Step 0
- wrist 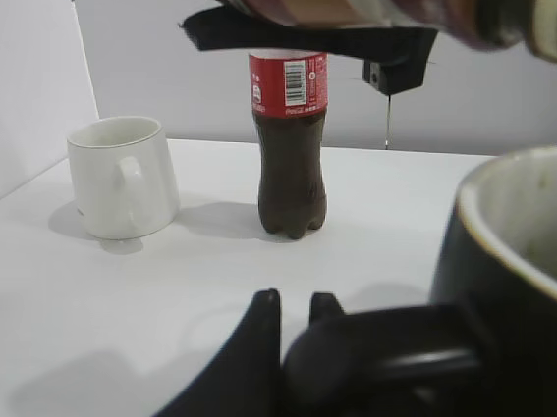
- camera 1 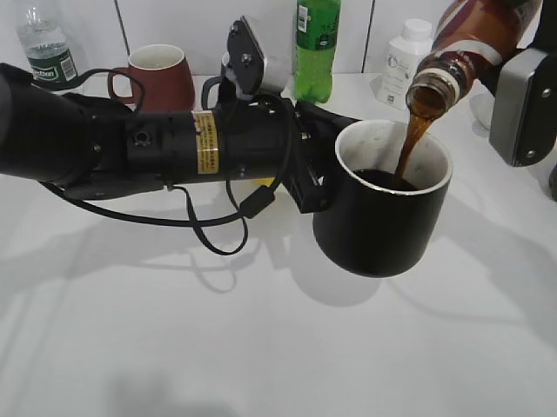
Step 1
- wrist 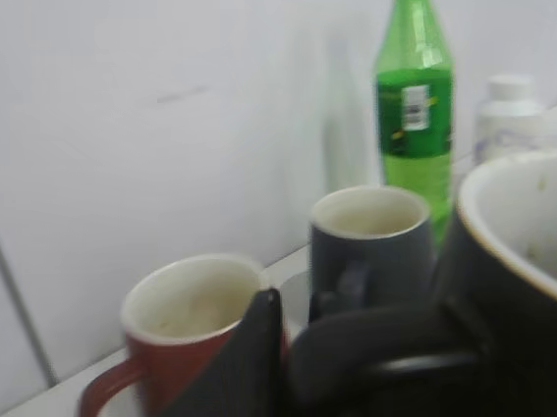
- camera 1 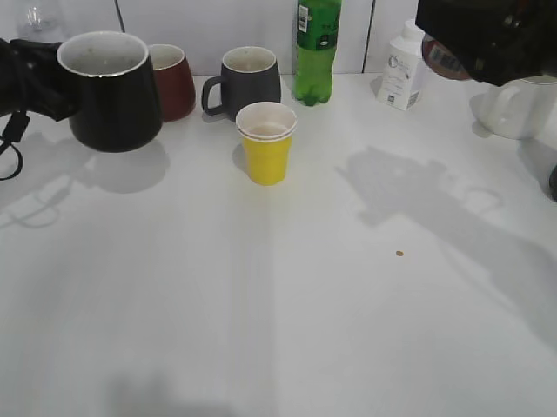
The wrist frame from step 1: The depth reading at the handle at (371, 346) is 7.1cm.
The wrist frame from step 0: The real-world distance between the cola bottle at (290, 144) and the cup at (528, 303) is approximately 33.1cm.
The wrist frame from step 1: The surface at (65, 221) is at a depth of 31.6cm.
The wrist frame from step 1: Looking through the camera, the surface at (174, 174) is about 35.7cm away.
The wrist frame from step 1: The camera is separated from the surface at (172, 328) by 29.0cm.
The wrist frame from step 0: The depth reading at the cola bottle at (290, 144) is 39.0cm.
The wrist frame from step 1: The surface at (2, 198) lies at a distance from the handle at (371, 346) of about 28.1cm.
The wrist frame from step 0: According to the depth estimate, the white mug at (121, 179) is 40.3cm from the camera.
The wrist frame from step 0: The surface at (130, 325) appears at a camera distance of 34.0cm.
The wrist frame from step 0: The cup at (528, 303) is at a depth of 6.5cm.
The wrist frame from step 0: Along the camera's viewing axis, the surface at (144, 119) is 46.7cm out.
